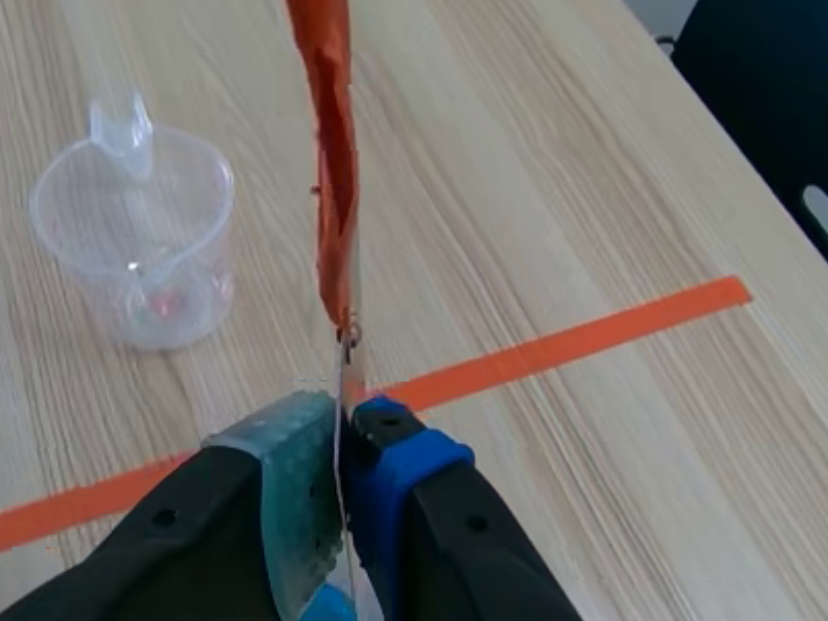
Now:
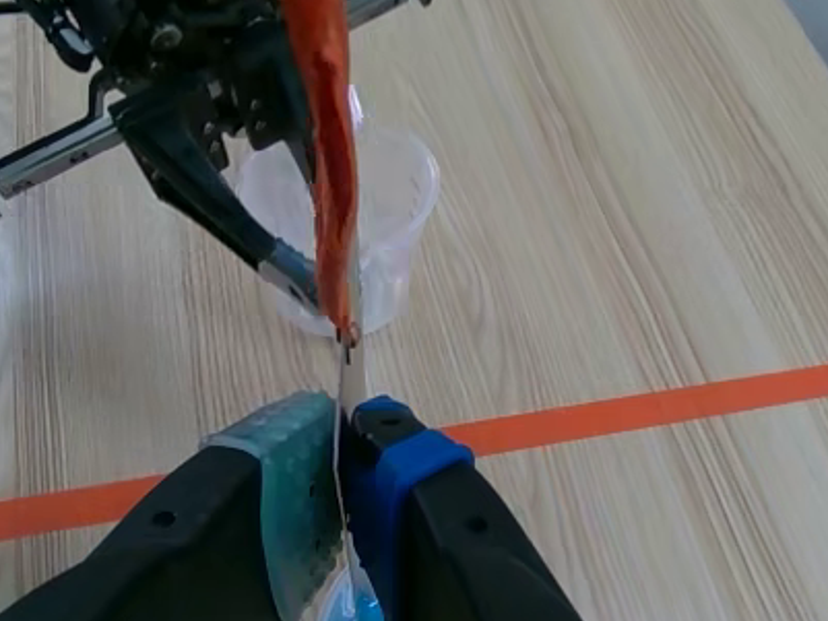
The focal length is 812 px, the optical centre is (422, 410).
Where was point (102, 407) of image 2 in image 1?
out of view
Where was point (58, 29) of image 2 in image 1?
moved
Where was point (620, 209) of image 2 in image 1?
[440, 179]
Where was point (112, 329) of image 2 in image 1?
out of view
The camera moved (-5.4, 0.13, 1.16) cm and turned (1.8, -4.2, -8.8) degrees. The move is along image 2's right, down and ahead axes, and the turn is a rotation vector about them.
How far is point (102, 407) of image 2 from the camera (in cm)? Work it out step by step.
Same point in image 1: out of view, so can't triangulate
Depth ≈ 42.0 cm
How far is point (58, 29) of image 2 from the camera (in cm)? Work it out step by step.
Same point in image 1: it moved, so can't triangulate
Depth ≈ 27.0 cm
